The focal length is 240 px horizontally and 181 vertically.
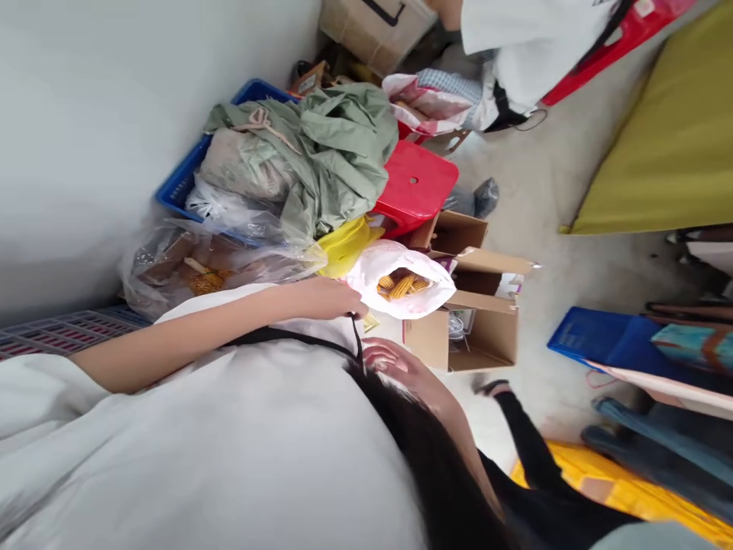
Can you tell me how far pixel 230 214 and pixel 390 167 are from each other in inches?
22.71

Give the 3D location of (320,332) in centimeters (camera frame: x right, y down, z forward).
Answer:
(-6.1, 10.1, 31.0)

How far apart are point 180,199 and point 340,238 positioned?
62.5cm

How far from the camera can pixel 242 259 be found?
819 mm

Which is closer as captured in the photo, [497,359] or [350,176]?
[350,176]

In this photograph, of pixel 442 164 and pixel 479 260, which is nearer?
pixel 442 164

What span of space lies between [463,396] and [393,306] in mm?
1388

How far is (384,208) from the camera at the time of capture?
2.874 feet

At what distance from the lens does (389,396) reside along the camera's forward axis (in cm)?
20.5

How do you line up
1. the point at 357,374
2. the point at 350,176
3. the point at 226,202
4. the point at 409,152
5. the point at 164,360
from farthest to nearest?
the point at 409,152 > the point at 226,202 > the point at 350,176 > the point at 357,374 > the point at 164,360

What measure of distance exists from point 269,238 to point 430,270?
1.914 ft

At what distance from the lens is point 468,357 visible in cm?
135.6

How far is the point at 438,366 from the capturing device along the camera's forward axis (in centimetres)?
121.8

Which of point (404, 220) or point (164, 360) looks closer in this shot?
point (164, 360)

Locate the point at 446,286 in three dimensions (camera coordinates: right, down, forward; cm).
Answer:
(29.7, 5.8, 100.4)

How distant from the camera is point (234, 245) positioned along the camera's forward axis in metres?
0.79

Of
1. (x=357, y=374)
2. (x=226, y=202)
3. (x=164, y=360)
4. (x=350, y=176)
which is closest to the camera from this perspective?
(x=164, y=360)

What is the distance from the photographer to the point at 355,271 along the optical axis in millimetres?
914

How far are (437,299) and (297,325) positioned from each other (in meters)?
0.76

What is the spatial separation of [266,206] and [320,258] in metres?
0.33

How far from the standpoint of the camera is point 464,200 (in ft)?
4.54

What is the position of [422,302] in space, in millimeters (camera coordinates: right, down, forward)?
(206, 139, 992)

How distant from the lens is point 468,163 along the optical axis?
157.4 centimetres
